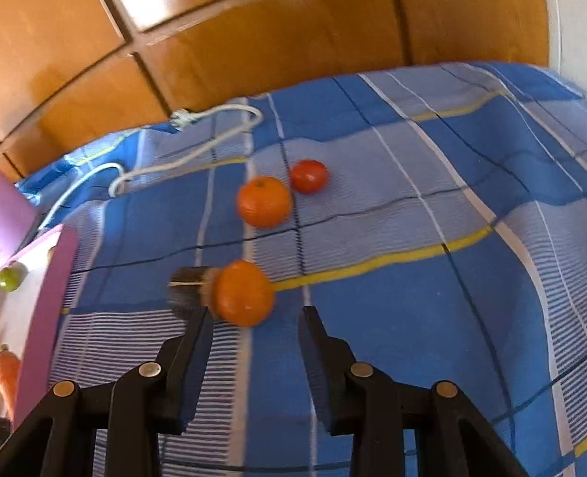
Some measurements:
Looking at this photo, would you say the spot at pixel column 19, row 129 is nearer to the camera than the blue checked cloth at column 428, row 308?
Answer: Nope
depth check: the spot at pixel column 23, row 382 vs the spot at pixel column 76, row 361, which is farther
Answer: spot at pixel column 76, row 361
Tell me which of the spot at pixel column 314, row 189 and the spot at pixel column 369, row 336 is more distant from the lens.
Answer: spot at pixel column 314, row 189
